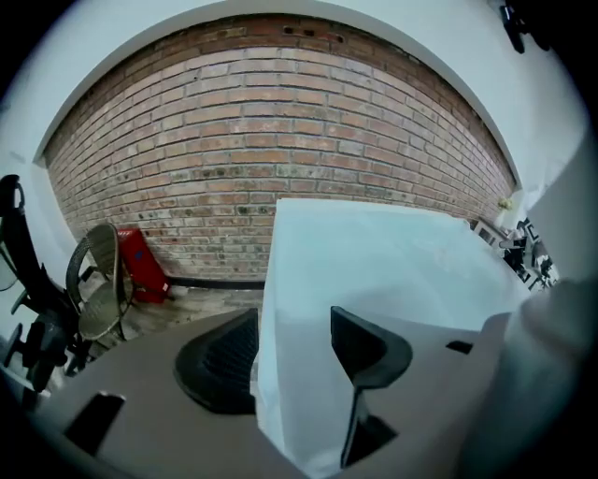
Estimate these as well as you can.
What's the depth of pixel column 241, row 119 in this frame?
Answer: 0.404 m, roughly.
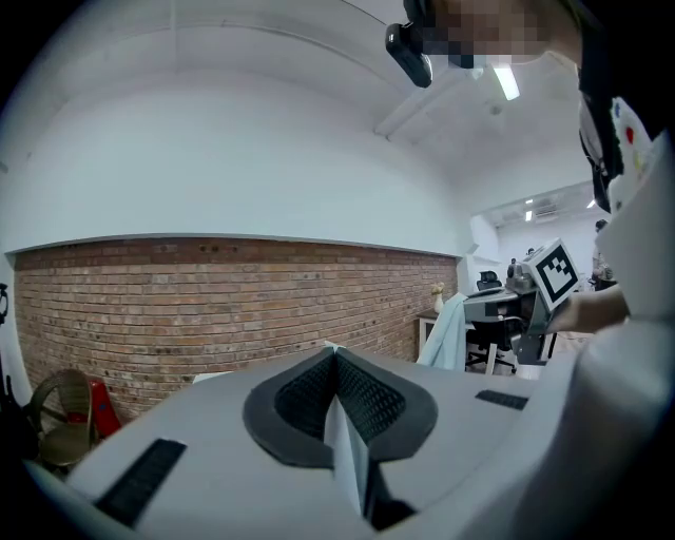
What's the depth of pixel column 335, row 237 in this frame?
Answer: 1.043 m, roughly.
